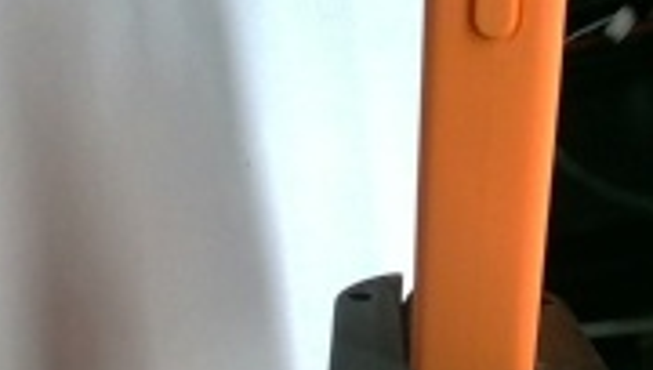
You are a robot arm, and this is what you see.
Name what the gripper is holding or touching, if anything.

an orange object, possibly a phone case

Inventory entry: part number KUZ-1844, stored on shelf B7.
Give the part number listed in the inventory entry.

KUZ-1844

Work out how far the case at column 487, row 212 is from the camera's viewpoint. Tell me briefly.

I'd estimate 75 millimetres.

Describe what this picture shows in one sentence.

A smooth orange object with a raised oval button shape stands upright between dark gripper fingers, with a blurry pale surface on the left and a dark area on the right.

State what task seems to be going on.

gripping an upright orange object

